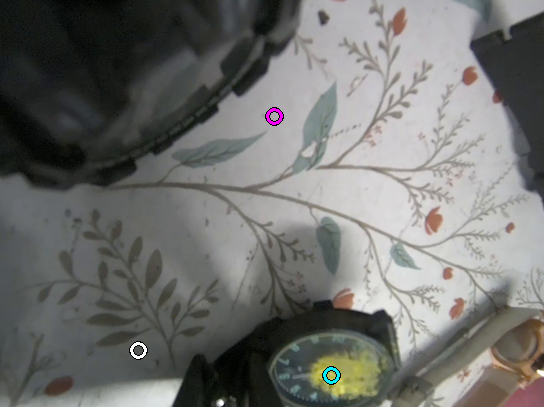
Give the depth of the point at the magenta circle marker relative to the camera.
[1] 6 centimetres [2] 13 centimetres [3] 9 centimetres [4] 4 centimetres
[3]
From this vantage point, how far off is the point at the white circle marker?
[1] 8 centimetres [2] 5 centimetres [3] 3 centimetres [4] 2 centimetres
[1]
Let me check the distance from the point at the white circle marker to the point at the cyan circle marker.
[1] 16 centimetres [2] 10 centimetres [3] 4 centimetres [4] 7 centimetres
[4]
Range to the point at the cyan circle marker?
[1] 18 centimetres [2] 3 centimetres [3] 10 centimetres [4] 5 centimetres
[3]
